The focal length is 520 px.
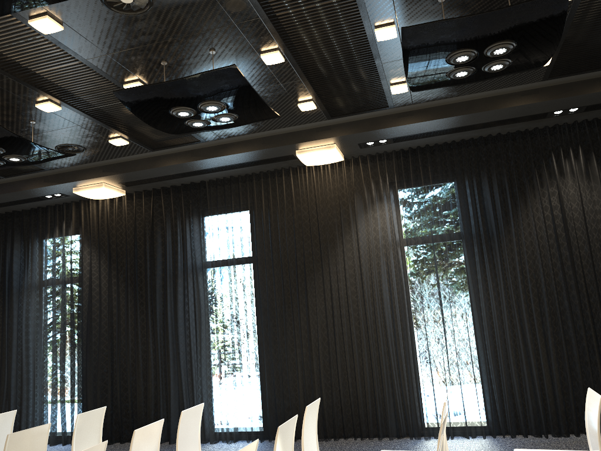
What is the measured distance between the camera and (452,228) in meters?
6.29

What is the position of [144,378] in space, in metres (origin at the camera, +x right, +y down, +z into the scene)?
(-2.12, 2.08, 7.08)

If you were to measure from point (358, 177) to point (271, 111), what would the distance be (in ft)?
7.84

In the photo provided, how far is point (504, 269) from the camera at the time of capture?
240 inches

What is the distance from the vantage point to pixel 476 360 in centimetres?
602

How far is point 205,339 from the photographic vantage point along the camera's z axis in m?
6.96

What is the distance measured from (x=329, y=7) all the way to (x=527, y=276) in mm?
3838

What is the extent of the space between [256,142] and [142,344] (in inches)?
127

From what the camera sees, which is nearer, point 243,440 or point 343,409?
point 343,409

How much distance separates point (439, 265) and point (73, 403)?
17.3 ft

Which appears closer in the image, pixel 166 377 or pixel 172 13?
pixel 172 13

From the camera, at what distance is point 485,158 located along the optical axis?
6212 millimetres

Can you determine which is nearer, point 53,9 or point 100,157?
point 53,9

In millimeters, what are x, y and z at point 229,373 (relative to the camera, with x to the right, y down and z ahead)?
(-919, 1903, 6710)

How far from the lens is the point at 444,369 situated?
20.0ft

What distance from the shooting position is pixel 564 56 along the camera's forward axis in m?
4.86

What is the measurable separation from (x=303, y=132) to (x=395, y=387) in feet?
10.5

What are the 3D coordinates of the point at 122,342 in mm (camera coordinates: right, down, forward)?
(-2463, 1625, 7221)

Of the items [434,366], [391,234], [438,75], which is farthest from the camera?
[391,234]

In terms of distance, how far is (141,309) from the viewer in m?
7.26

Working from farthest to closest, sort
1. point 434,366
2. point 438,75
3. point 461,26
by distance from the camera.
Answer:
point 434,366 > point 438,75 > point 461,26

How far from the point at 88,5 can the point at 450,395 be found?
5.22 meters

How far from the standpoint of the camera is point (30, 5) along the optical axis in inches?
115
